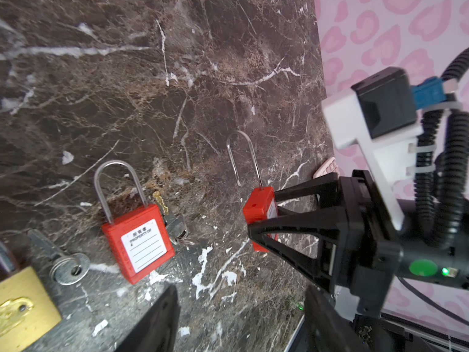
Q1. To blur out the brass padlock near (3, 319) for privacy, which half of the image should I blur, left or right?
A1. left

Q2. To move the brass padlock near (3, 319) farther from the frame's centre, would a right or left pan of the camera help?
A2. right

